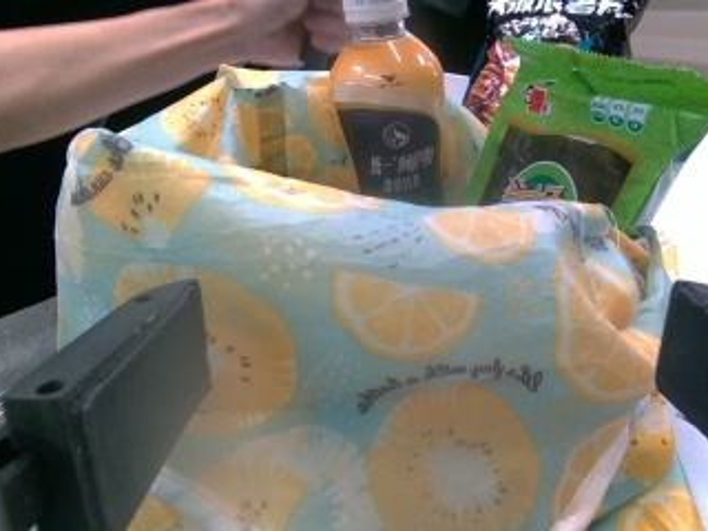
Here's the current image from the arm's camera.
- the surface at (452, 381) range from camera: 11.6 cm.
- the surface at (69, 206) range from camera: 12.0 cm.
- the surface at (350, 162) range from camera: 28.8 cm.
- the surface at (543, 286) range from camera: 11.3 cm.
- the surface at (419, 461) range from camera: 12.0 cm.
